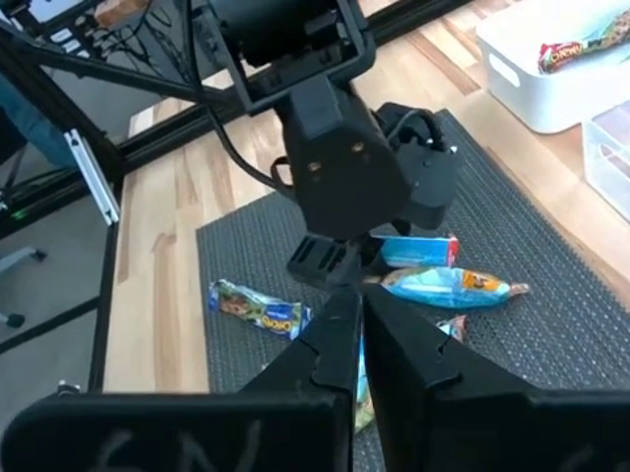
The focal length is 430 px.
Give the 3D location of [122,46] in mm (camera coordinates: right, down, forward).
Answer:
(-713, -704, 1588)

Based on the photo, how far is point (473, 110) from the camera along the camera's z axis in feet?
1.668

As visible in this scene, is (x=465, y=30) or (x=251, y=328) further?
(x=465, y=30)

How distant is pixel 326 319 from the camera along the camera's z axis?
0.083m

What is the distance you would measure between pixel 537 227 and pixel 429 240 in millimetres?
100

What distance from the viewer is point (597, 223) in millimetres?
367

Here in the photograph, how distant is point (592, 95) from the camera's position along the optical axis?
1.342 feet

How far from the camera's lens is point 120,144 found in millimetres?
758

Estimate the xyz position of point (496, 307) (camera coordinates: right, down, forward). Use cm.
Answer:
(15.4, 6.0, 35.6)

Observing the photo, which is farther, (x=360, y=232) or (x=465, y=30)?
(x=465, y=30)

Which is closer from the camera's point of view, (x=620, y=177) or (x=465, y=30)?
(x=620, y=177)

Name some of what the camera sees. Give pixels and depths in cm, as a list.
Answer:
- white plastic bin (592, 79): 39.2 cm

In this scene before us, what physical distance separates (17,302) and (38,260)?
0.247 meters

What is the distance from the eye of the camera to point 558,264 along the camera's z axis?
35.9 cm

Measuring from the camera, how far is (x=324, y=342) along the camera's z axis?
2.85 inches

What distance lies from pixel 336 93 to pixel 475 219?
24.8 cm

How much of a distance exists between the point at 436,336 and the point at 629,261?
1.158 ft

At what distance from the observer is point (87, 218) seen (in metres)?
2.307
